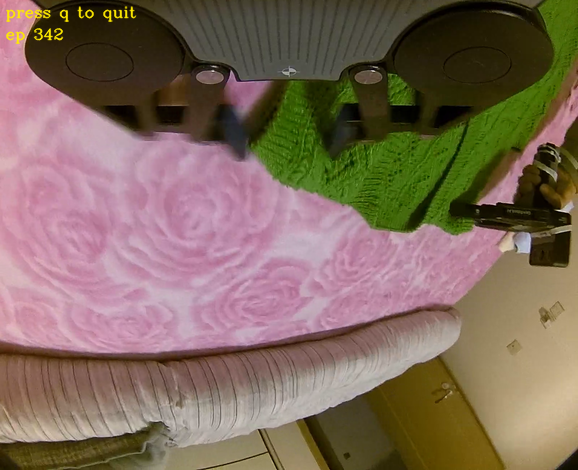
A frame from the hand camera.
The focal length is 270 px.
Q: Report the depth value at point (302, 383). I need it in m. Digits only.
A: 0.359
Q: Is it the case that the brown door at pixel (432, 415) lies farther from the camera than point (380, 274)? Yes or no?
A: yes
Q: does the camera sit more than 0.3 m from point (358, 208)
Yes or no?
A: no
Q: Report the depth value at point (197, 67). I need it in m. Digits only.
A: 0.054
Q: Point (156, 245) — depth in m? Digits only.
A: 0.174
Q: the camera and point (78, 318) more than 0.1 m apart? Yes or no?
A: yes
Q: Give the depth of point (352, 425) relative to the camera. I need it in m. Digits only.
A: 2.342
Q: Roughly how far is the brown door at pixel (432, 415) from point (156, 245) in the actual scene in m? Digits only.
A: 2.159
